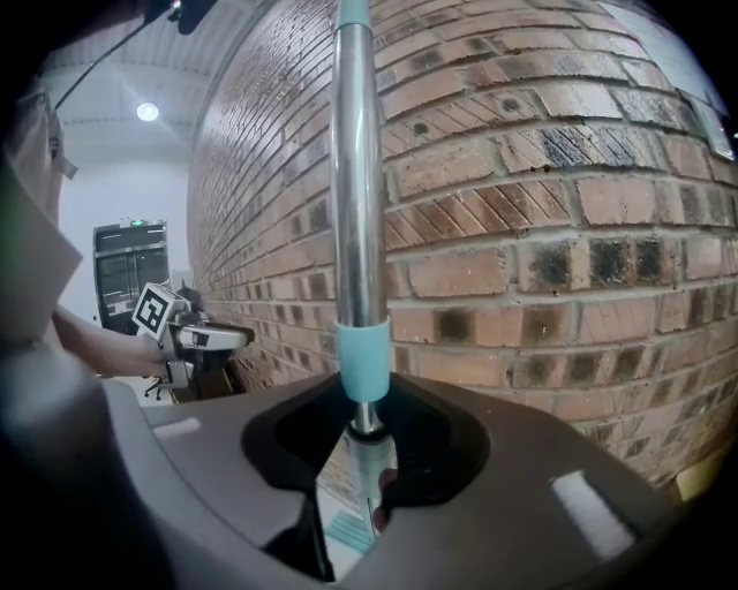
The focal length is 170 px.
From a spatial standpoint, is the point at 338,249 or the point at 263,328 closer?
the point at 338,249

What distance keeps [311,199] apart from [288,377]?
0.507m

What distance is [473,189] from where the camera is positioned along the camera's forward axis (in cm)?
15.6

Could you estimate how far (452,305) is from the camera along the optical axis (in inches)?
7.58

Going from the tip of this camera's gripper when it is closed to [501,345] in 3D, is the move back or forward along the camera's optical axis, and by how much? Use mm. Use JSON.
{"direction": "forward", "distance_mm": 60}

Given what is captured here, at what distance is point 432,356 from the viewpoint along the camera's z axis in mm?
216

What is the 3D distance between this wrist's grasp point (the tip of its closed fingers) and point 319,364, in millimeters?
303

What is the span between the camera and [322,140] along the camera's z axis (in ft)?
0.826

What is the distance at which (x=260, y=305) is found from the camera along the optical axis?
0.501 metres

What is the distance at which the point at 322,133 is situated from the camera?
0.817 feet

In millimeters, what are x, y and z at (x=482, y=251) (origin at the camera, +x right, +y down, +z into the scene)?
(120, -40, 164)

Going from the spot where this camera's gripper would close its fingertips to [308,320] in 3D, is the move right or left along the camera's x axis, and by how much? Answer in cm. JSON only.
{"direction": "left", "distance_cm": 12.4}

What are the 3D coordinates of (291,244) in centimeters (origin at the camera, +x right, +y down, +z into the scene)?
(-16.7, -9.5, 34.5)

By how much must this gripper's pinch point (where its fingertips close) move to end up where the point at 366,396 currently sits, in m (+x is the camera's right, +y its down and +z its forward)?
(0.005, 0.002, -0.026)

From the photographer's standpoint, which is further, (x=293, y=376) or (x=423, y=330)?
(x=293, y=376)

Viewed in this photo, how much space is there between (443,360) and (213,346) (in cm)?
33.0

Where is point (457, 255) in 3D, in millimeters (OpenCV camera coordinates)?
(97, -38, 180)

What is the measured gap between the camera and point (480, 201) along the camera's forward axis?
15.5 centimetres

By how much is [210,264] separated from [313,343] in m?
1.212

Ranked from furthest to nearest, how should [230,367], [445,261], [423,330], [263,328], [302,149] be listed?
[230,367]
[263,328]
[302,149]
[423,330]
[445,261]

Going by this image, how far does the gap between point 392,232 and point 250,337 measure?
268 millimetres

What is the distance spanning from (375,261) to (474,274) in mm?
153

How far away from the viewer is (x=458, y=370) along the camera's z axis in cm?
20.0

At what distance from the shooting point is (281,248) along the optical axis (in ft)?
1.209

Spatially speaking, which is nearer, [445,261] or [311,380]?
[311,380]

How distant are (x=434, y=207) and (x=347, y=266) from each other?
165mm

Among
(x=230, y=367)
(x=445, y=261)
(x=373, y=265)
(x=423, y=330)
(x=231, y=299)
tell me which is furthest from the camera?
(x=230, y=367)
